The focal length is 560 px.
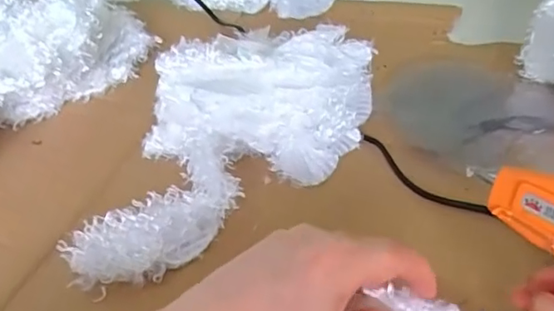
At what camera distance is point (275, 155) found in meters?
0.41

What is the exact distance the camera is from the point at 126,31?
0.58 m

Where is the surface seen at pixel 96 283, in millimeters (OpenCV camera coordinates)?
(-113, 80, 351)

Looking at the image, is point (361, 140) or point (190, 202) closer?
point (190, 202)

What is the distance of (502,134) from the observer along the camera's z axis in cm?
42.4

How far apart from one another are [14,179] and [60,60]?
0.11m

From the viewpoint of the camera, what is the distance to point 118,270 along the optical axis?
35.1 cm

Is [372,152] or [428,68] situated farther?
[428,68]

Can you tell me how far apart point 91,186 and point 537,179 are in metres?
0.32

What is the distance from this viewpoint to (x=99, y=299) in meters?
0.35

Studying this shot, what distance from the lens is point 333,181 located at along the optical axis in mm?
410

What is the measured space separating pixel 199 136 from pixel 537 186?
22.9 cm

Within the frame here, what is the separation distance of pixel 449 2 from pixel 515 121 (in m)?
0.21

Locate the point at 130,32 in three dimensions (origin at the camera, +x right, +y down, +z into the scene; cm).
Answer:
(-15.1, -12.7, 57.8)

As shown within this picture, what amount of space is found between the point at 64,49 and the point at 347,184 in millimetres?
273

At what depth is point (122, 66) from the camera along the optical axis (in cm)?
54.6

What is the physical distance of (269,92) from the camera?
0.42 meters

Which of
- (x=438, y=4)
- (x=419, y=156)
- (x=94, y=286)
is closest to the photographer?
(x=94, y=286)

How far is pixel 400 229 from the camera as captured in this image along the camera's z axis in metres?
0.37

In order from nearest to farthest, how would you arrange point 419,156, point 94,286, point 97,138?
point 94,286 < point 419,156 < point 97,138

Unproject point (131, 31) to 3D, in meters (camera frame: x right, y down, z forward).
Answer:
(-0.150, -0.129, 0.582)

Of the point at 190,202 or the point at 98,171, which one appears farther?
the point at 98,171

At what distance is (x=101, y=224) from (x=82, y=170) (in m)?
0.10
